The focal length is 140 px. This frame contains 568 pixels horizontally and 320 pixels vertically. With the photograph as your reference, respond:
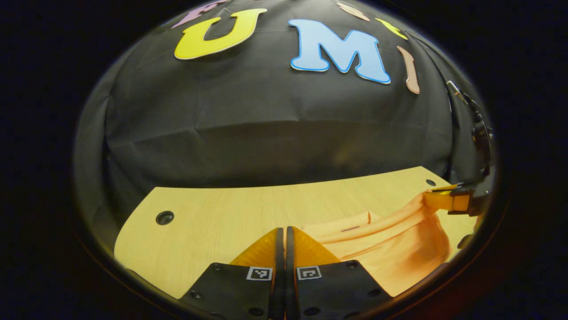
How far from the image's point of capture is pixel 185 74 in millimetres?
276

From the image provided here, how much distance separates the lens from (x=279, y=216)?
0.27 meters

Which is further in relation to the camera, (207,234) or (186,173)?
(186,173)

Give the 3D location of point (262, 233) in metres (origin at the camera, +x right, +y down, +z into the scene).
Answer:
(-0.039, 0.146, 0.229)

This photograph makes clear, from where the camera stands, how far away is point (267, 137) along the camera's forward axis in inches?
14.04

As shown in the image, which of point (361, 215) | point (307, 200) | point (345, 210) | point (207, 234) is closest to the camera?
point (207, 234)

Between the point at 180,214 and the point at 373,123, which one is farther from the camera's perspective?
the point at 373,123

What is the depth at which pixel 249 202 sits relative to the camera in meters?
0.32

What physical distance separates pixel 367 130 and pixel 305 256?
43.8 centimetres

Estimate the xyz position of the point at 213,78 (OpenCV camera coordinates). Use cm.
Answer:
(-19.8, -26.8, 29.6)

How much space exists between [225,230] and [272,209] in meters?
0.12

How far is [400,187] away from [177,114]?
735mm

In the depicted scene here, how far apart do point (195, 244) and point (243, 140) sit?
0.30 m

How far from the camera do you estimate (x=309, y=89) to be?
0.33 metres

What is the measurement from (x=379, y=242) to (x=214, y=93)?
0.54m

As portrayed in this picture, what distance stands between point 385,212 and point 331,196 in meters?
0.15

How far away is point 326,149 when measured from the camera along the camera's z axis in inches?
15.29

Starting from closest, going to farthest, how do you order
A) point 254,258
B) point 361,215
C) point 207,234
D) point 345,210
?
point 254,258
point 207,234
point 361,215
point 345,210

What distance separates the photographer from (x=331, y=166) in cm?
41.1

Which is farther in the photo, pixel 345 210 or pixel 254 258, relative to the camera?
pixel 345 210

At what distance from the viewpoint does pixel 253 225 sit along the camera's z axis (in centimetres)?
24.7

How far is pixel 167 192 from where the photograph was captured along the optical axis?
1.067 ft

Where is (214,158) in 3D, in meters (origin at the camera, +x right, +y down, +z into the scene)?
(-0.189, -0.015, 0.358)
